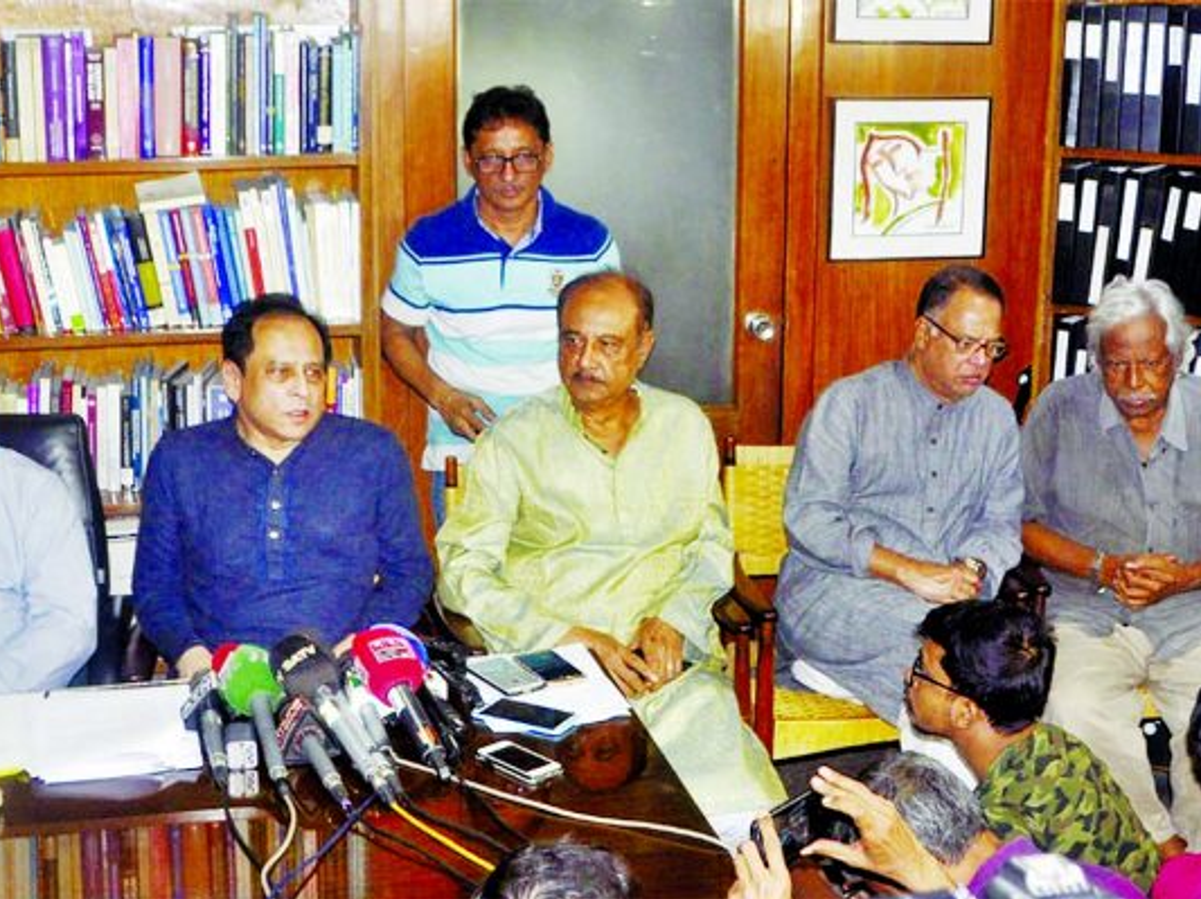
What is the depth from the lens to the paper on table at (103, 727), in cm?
286.7
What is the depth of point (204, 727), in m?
2.814
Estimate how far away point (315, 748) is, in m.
2.781
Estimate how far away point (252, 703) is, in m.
2.824
